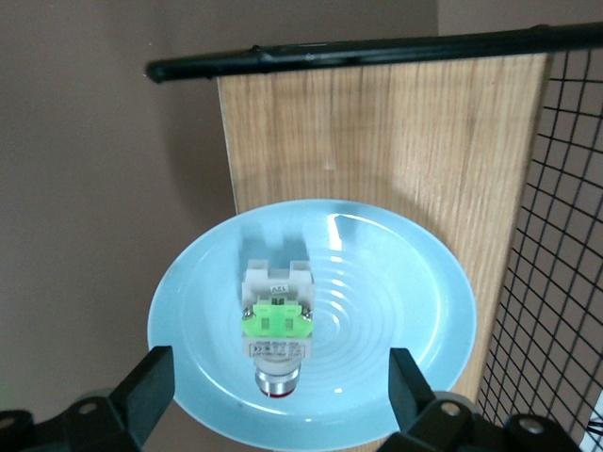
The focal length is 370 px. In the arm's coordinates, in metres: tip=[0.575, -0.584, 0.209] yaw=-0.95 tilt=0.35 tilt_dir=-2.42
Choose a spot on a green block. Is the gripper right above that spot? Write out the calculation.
Green block: pixel (277, 320)
Going straight down, the gripper lands at: (282, 332)
Error right in the picture ≈ -0.002 m
Error up in the picture ≈ 0.008 m
Picture right, in the arm's axes = (cos(yaw), sin(yaw)) = (cos(-0.95), sin(-0.95)) = (0.582, -0.813)
Picture up, in the arm's axes = (-sin(yaw), cos(yaw)) = (0.813, 0.582)
Move = error right * picture right + error up * picture up = -0.002 * (0.582, -0.813) + 0.008 * (0.813, 0.582) = (0.005, 0.006) m
New position = tip + move = (0.575, -0.584) + (0.005, 0.006) = (0.580, -0.578) m
Length of the move = sqrt(0.005^2 + 0.006^2) = 0.008 m
Lined up (within 0.02 m)? 0.008 < 0.02, so yes
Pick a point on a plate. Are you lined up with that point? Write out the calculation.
Plate: pixel (376, 301)
Going straight down, the gripper lands at: (282, 332)
Error right in the picture ≈ 0.055 m
Error up in the picture ≈ -0.005 m (as if seen from straight overhead; perspective puts the point's pixel above the landing spot)
Picture right, in the arm's axes = (cos(yaw), sin(yaw)) = (cos(-0.95), sin(-0.95)) = (0.582, -0.813)
Picture up, in the arm's axes = (-sin(yaw), cos(yaw)) = (0.813, 0.582)
Move = error right * picture right + error up * picture up = 0.055 * (0.582, -0.813) + (-0.005) * (0.813, 0.582) = (0.028, -0.048) m
New position = tip + move = (0.575, -0.584) + (0.028, -0.048) = (0.603, -0.632) m
Length of the move = sqrt(0.028^2 + (-0.048)^2) = 0.056 m
Lined up (within 0.02 m)? 0.056 >= 0.02, so no
